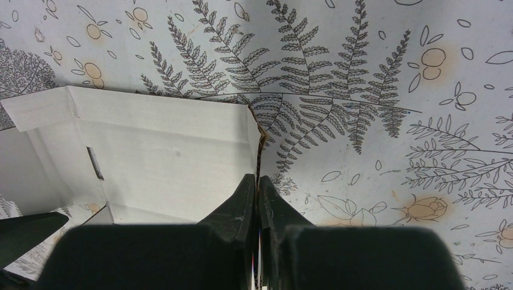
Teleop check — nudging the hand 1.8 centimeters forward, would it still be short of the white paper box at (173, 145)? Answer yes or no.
Yes.
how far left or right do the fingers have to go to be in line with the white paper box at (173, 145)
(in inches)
Measured sideways from the fingers, the position of the white paper box at (173, 145) is 2.1 inches left.
